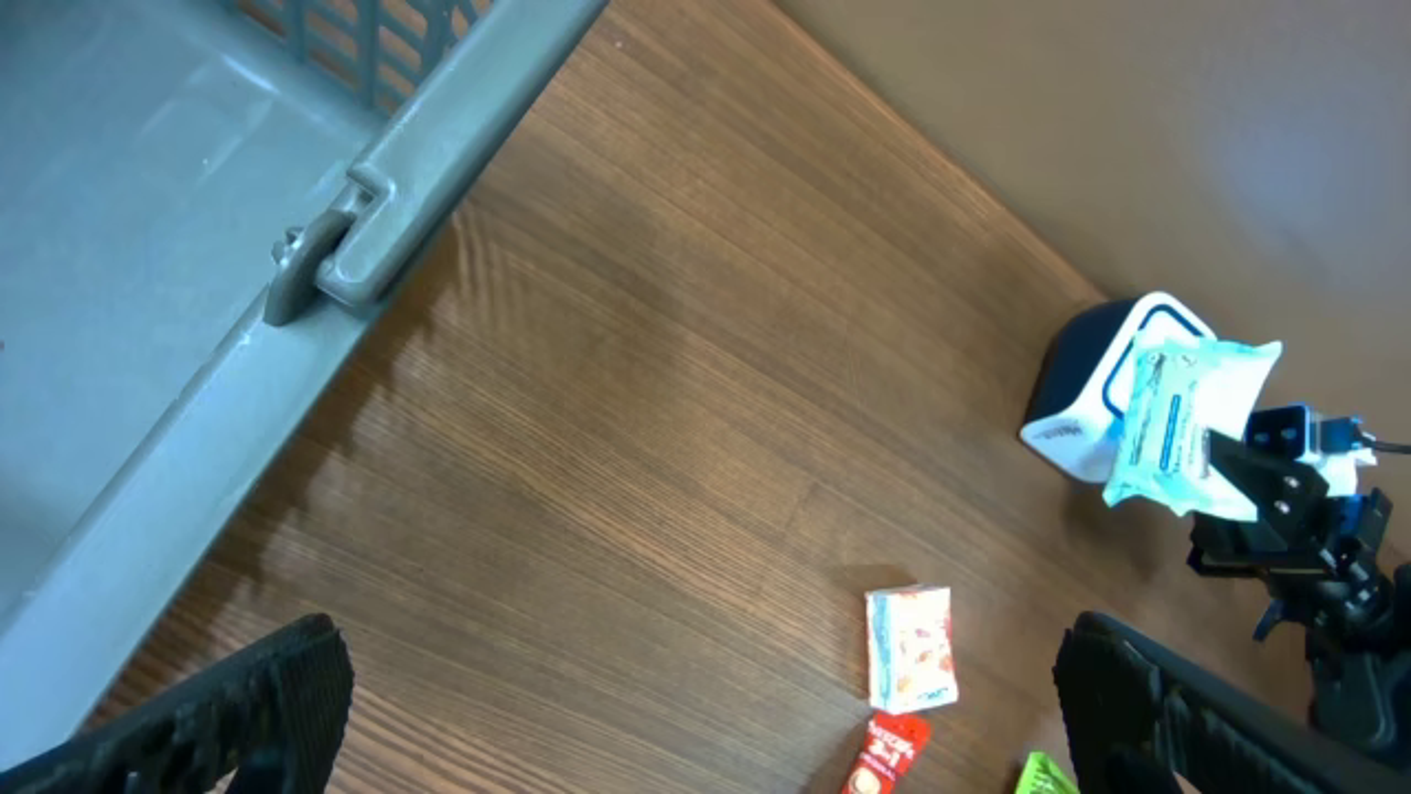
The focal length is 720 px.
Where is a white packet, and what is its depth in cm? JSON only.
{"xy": [1202, 376], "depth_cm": 44.6}
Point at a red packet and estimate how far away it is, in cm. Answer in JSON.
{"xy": [898, 731], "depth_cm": 44.9}
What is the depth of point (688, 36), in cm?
47.9
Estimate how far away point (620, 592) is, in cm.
40.9
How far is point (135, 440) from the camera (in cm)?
32.3
